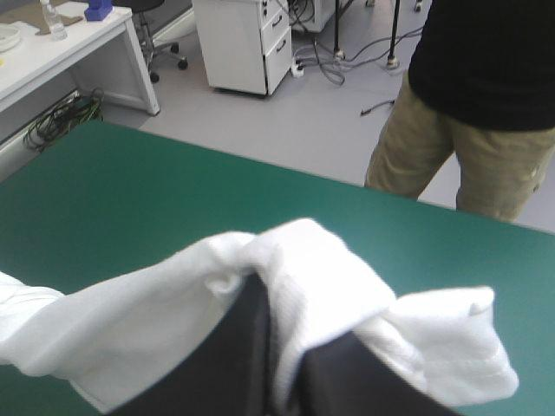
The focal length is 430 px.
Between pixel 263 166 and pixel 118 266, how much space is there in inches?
12.56

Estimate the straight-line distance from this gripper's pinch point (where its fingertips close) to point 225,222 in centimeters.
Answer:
63.0

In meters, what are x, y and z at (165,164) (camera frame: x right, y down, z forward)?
(-0.226, -0.048, 0.871)

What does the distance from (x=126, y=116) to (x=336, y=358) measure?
105.11 inches

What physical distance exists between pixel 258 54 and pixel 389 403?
8.096 feet

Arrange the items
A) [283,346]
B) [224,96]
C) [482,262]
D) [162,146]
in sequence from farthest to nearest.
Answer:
[224,96], [162,146], [482,262], [283,346]

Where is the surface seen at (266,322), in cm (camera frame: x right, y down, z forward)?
(-0.2, 2.9, 9.1)

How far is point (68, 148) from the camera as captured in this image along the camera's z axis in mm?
936

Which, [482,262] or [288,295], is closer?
[288,295]

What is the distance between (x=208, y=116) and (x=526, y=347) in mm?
2141

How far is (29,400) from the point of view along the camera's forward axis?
0.547 metres

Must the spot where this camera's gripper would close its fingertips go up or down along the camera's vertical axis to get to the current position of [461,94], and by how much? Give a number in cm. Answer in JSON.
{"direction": "up", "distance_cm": 20.8}

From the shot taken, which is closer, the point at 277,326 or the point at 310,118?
the point at 277,326

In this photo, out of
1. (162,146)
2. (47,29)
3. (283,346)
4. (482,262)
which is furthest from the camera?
(47,29)

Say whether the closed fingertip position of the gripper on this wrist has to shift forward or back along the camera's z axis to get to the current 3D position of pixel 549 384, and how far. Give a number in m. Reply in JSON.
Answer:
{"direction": "forward", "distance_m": 0.397}

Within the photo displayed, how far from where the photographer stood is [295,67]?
2760 millimetres

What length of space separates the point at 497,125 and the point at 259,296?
0.829 metres

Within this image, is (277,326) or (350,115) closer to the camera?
(277,326)

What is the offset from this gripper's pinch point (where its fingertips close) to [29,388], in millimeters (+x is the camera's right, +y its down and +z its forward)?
(-321, 228, 435)

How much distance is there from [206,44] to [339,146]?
100.9 cm

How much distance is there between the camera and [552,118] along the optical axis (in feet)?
2.529

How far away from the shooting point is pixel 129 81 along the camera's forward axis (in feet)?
8.245

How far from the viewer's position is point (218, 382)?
68mm

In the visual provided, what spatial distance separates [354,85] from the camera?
2.583 meters

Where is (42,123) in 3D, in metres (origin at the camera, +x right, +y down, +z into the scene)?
(-1.334, -0.368, 2.471)

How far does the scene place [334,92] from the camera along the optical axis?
2.553 metres

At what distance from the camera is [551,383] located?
52.0 cm
